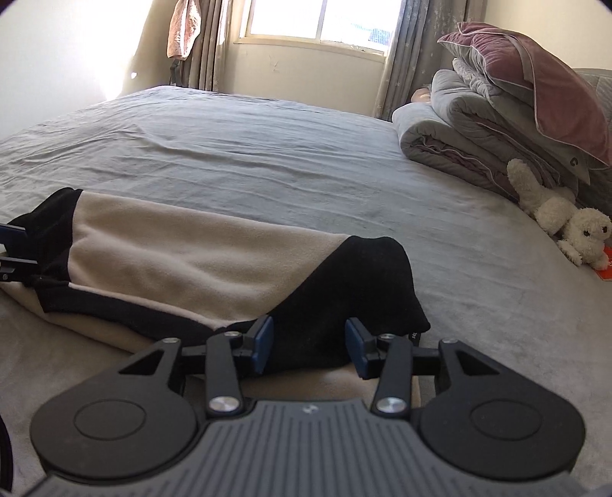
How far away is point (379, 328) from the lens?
0.563 feet

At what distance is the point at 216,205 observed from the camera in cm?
32.0

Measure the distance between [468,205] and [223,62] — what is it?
2517mm

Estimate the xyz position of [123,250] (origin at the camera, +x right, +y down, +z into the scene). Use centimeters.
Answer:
(-13.9, -0.3, 18.3)

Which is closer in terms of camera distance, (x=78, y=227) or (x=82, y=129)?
(x=78, y=227)

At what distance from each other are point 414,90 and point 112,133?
2204mm

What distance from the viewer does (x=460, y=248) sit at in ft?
1.12

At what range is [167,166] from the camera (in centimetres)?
40.2

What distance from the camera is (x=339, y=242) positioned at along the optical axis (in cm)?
22.9

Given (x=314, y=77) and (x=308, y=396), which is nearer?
(x=308, y=396)

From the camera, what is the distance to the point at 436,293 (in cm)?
25.3

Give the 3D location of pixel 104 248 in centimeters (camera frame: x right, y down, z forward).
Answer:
(-15.9, -0.5, 18.1)

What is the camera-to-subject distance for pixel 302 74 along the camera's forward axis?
2.12 meters

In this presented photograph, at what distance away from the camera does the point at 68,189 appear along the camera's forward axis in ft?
0.74

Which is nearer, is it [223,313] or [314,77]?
[223,313]

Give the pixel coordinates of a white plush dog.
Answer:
[562, 218]

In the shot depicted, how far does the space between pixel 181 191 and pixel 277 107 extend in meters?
0.92

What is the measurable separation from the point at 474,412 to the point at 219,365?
6.9 centimetres
